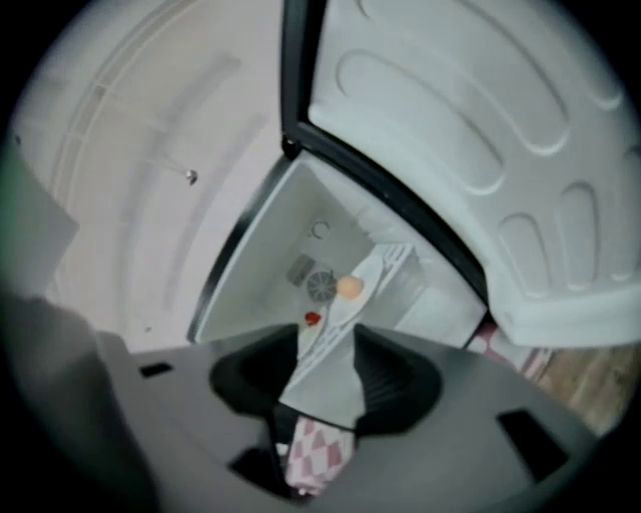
depth of the egg seen at 350,288	23.9 centimetres
the spot at 448,221 depth value	10.9 centimetres
depth gap the spot at 295,228 vs the spot at 391,242	6.9 centimetres
which farther the spot at 249,221 or the spot at 404,303	the spot at 404,303
depth of the spot at 325,342	24.7 centimetres
est. distance the spot at 295,228 to the egg seen at 350,288	17.7 centimetres
the spot at 384,202 distance to camera	17.2 centimetres
the spot at 384,202 to the spot at 448,221 straight line	8.0 centimetres
